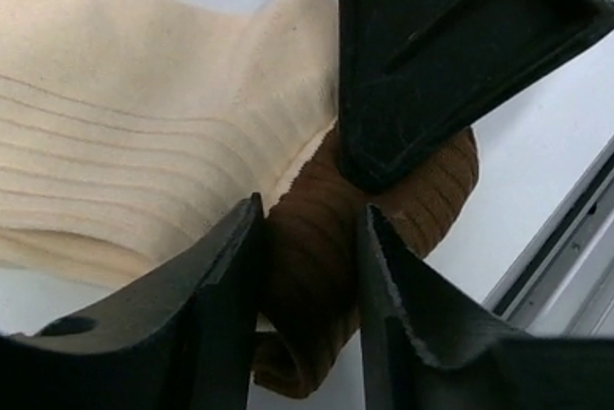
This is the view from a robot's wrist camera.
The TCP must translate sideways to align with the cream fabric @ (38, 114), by 7.1 cm left.
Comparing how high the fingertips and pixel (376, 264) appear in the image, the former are higher.
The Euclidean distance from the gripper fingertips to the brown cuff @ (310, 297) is 2.0 cm.
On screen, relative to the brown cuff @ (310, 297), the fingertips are higher.
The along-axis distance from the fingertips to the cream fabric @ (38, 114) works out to 2.4 cm.
